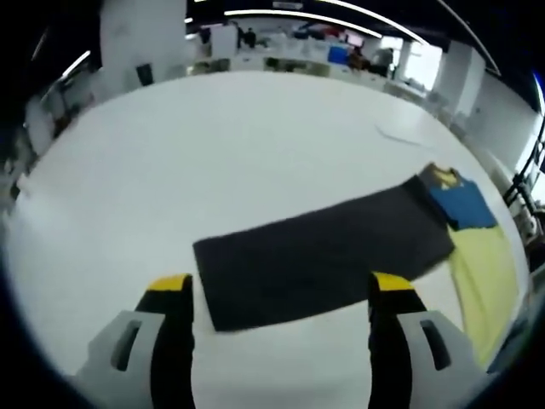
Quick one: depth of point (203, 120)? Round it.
Approx. 32 cm.
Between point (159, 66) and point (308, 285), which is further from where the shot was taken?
Point (159, 66).
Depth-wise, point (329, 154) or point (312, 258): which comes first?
Point (312, 258).
